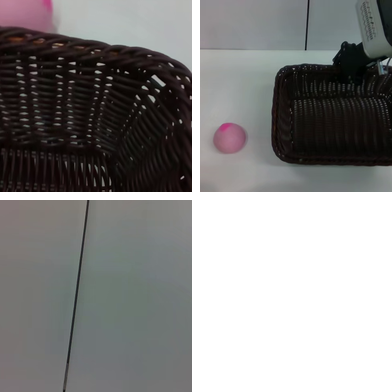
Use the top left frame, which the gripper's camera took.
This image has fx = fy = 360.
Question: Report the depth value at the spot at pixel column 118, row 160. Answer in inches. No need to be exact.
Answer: 14 in, roughly.

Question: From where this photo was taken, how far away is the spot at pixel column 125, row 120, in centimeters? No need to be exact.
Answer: The depth is 31 cm.

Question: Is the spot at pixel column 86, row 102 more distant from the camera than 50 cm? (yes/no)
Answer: No

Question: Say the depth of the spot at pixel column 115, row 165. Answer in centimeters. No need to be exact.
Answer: That's 35 cm.

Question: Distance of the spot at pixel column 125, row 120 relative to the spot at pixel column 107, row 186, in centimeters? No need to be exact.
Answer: That's roughly 8 cm.

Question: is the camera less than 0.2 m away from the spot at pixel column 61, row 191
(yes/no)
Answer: No

